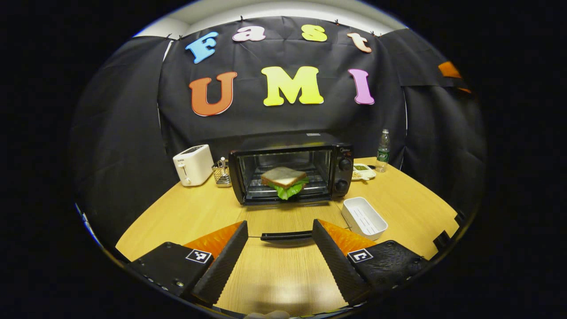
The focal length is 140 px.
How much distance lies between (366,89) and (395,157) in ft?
1.854

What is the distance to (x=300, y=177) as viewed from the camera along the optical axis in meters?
0.382

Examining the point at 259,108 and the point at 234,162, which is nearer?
the point at 234,162

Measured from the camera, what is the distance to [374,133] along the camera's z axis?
73.8cm

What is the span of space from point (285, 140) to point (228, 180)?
27.9 centimetres

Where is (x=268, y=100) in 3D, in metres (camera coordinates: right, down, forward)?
(-0.067, -0.371, 0.676)

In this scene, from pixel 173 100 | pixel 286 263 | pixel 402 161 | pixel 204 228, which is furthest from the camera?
pixel 402 161

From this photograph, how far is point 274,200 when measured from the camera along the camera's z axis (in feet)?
1.249

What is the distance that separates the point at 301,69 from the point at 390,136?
2.468ft

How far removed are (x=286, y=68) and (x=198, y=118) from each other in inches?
23.06

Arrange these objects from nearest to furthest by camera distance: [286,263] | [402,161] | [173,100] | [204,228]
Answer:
[286,263]
[204,228]
[173,100]
[402,161]

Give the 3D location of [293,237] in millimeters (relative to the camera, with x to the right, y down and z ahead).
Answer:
(24, 165, 242)

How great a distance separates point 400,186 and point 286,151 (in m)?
0.464

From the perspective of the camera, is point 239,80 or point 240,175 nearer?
point 240,175

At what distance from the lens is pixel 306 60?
612 millimetres

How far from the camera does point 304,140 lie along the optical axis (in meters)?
0.383

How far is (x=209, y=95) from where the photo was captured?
0.635 metres

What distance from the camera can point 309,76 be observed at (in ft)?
2.116

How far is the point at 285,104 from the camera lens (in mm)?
678

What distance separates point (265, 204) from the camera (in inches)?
14.96

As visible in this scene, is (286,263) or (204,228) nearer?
(286,263)

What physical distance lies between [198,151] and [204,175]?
0.120m

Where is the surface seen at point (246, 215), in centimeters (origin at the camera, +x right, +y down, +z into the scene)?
(-9.4, 16.2, 35.2)
